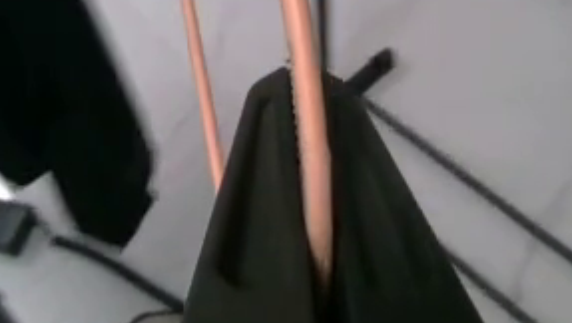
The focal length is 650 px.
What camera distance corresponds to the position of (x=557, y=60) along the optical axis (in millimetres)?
1359

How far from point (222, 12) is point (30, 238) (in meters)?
0.65

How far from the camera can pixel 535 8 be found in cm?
142.4

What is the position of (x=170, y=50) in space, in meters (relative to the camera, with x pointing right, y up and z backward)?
(-0.262, 0.249, -1.430)

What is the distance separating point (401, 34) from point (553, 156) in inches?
15.73

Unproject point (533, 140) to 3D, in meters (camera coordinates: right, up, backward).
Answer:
(0.471, 0.042, -1.276)

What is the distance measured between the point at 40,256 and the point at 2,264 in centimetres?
7.1

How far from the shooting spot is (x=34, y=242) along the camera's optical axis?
121.9 centimetres

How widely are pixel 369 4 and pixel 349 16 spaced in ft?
0.19

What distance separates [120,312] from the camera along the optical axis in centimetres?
115.4

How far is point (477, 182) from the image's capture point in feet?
4.05

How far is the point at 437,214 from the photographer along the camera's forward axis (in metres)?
1.21

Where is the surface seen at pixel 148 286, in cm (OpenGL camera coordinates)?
(-25.1, -22.4, -117.9)

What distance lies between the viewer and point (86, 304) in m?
1.16

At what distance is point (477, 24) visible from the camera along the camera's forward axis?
1.42 metres

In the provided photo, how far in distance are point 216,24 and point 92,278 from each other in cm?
62.2

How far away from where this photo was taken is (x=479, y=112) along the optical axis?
1315 mm
